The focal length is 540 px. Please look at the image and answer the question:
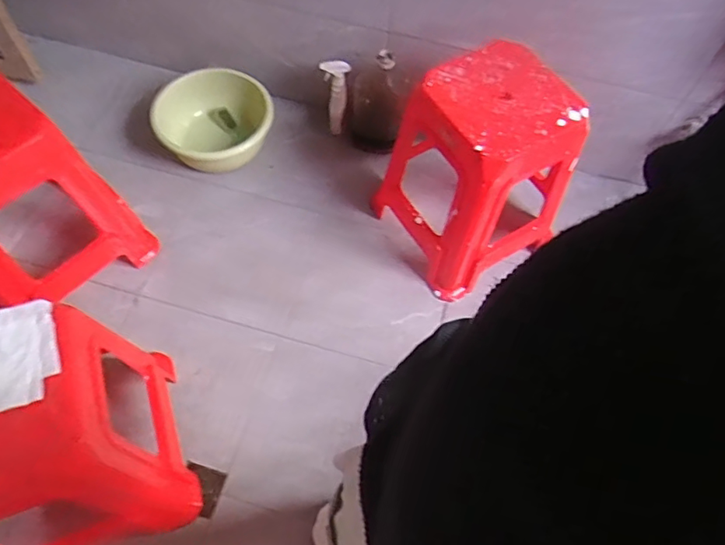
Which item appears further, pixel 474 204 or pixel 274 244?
pixel 274 244

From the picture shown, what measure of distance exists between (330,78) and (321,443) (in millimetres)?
1016

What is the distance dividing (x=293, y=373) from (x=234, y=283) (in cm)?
29.4

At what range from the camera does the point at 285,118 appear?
65.03 inches

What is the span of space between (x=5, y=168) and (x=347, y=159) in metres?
0.90

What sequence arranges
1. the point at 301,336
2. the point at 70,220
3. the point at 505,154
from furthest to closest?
1. the point at 70,220
2. the point at 301,336
3. the point at 505,154

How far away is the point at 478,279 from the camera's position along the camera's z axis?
1.48m

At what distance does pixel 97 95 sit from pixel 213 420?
3.801 feet

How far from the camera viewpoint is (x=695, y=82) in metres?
1.47

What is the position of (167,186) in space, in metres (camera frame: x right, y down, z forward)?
(-0.570, -0.251, 1.589)

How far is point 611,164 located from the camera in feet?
5.70

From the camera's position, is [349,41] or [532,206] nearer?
[349,41]

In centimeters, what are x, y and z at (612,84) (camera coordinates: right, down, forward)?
(68.7, -51.6, 149.4)

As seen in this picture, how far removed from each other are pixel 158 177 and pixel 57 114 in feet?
1.50

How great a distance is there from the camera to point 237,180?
1596 millimetres

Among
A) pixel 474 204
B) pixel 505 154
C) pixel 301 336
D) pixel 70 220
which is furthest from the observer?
pixel 70 220

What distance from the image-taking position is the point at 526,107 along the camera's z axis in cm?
121.2

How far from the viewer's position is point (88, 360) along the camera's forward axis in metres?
0.92

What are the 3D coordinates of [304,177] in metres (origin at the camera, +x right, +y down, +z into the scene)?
(-0.171, -0.281, 1.606)

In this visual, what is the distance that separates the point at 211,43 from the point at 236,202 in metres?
0.56

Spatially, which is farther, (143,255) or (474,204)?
(143,255)

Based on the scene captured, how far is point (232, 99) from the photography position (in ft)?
5.48

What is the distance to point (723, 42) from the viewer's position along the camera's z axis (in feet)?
4.47
